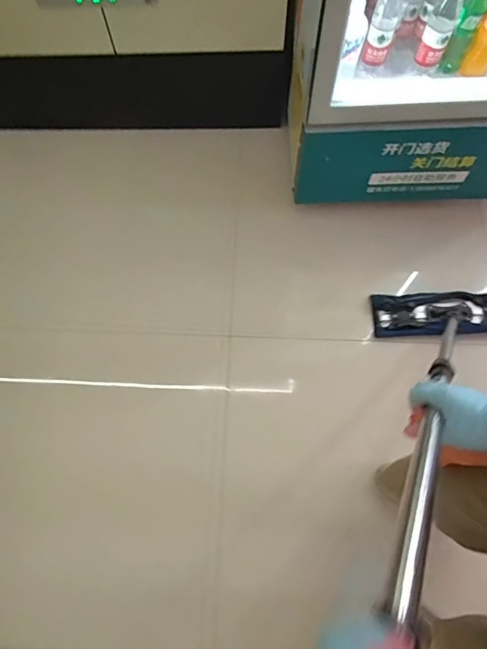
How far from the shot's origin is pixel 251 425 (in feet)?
4.211

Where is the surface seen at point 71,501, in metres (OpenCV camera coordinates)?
(-0.536, 0.550, 1.304)

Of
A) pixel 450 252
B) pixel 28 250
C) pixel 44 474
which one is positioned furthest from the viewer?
pixel 450 252

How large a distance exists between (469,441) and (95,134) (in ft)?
5.101

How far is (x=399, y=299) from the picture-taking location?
4.286 feet

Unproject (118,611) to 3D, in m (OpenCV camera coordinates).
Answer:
(-0.327, 0.747, 1.102)

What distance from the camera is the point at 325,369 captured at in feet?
4.253

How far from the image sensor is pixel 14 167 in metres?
1.432

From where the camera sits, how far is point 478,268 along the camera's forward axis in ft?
5.934

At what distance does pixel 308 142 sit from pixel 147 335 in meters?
0.916

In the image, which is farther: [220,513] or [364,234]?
[364,234]

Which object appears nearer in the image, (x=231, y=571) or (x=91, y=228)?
(x=231, y=571)

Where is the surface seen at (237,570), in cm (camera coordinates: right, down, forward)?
(-1.6, 62.2, 108.7)

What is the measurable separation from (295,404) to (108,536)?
2.177ft

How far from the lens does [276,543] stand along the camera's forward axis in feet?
3.674

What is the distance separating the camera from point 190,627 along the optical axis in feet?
3.395

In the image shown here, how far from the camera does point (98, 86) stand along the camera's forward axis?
1628 mm

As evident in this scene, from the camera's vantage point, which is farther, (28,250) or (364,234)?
(364,234)

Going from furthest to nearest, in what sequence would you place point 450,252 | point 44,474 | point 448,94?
point 450,252 → point 44,474 → point 448,94

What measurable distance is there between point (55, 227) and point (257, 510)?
1200 millimetres

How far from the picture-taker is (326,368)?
4.254 ft

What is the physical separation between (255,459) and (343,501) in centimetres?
25.6

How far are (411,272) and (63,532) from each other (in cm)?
165.2
